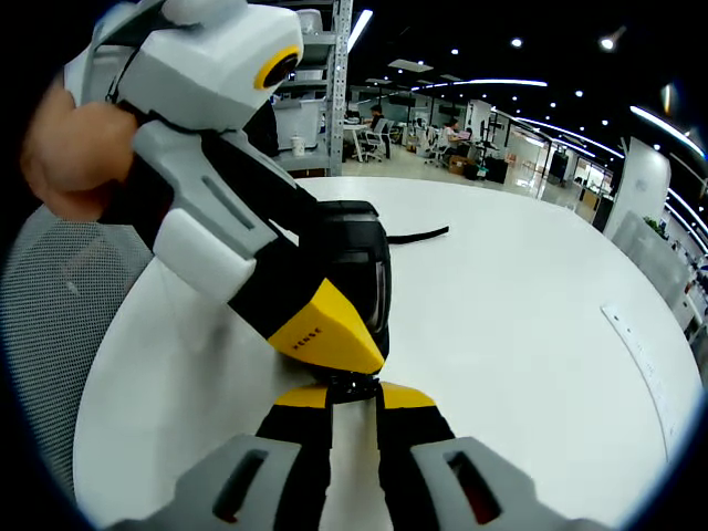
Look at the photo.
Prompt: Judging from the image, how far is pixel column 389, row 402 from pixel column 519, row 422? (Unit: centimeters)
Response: 10.2

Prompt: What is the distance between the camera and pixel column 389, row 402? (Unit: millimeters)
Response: 84

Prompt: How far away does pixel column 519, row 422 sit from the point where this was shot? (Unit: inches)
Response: 4.0

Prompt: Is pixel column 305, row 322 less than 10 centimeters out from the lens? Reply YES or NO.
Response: YES

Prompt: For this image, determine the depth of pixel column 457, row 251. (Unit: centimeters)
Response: 25.6

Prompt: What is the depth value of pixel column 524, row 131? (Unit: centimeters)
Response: 389.1

